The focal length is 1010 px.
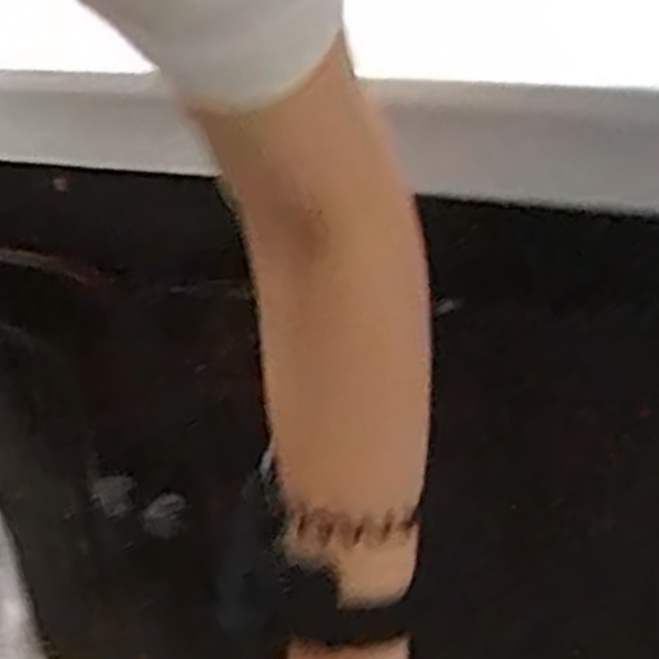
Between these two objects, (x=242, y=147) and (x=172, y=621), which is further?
(x=172, y=621)

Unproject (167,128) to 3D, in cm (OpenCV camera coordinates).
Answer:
(-8.5, -10.5, 52.3)

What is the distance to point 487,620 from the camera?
0.75 m

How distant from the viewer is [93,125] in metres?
0.54

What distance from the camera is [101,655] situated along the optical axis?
0.82 m

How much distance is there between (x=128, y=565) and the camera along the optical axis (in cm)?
73.0

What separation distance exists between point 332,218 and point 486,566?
46.4 centimetres

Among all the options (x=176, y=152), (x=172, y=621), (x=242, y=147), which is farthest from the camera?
(x=172, y=621)

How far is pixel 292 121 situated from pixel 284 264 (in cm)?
5.4

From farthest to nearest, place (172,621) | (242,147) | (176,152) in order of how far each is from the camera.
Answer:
(172,621), (176,152), (242,147)

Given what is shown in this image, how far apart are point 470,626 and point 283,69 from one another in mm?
564

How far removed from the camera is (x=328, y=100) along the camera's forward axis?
1.096ft

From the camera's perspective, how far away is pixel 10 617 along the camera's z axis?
0.60m

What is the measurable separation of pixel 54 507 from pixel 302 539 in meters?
0.40

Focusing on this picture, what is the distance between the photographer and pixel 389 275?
0.35 metres

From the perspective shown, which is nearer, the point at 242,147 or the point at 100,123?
the point at 242,147

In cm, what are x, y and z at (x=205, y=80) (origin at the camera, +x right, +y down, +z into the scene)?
(-3.7, -7.4, 29.8)

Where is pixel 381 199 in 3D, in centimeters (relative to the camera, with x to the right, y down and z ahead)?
(1.7, -4.3, 34.0)

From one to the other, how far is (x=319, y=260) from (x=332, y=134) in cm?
4.5

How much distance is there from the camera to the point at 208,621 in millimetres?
722

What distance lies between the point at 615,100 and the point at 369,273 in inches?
5.29

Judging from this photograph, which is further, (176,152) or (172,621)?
(172,621)

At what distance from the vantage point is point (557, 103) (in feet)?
1.42
